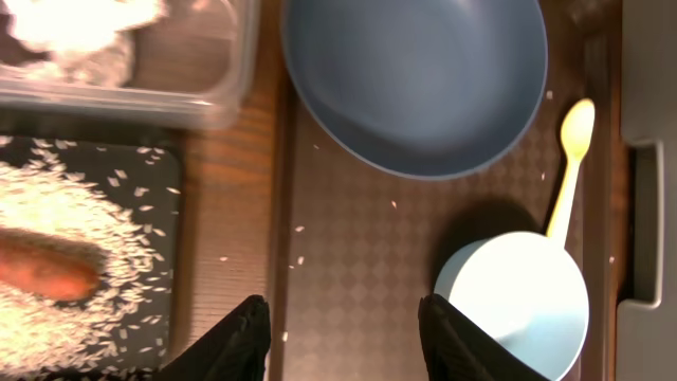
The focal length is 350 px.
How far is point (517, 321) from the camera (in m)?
0.29
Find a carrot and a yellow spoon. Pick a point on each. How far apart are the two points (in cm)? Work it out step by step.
Carrot: pixel (38, 270), depth ≈ 20.3 cm
Yellow spoon: pixel (579, 121), depth ≈ 31.2 cm
Difference across the image ≈ 41.4 cm
Depth difference = 31.2 - 20.3 = 10.9 cm
Total distance = √(difference across the image² + depth difference²) = √(41.4² + 10.9²) = 42.8 cm
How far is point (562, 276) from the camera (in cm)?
27.0
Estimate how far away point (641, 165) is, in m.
0.32
